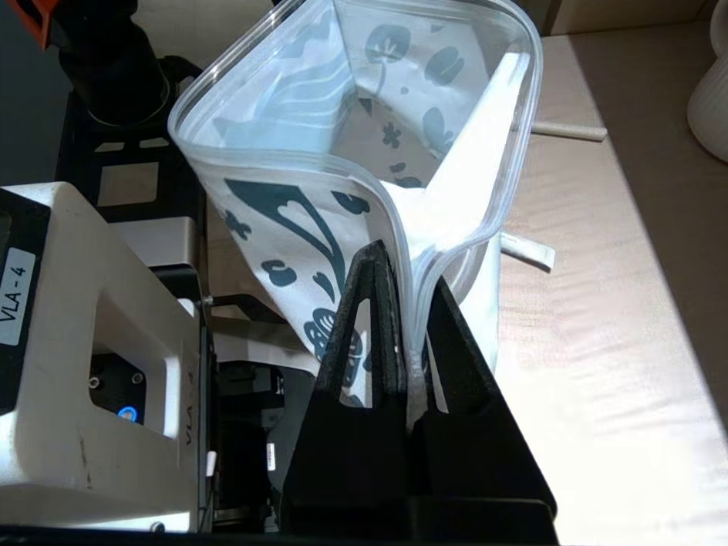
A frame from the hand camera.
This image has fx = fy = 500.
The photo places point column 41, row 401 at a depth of 20 cm.
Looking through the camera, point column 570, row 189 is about 38 cm away.
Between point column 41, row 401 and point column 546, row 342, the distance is 28 cm.
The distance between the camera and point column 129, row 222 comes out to 50 cm.
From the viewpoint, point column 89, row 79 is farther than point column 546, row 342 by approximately 15 cm.
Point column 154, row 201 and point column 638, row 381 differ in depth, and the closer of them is point column 638, row 381.
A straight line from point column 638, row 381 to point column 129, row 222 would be 46 cm long.
